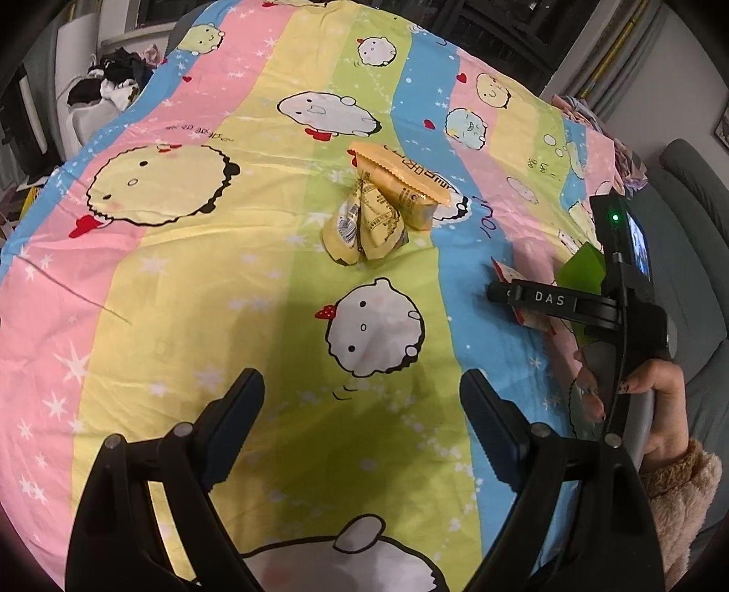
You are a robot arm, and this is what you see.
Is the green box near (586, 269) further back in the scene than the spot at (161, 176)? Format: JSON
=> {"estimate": true}
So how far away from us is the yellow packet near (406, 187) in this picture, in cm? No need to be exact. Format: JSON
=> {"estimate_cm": 18}
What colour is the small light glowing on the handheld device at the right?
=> Green
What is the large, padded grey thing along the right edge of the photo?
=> A sofa
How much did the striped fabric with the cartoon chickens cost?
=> I can't tell its price from the photo.
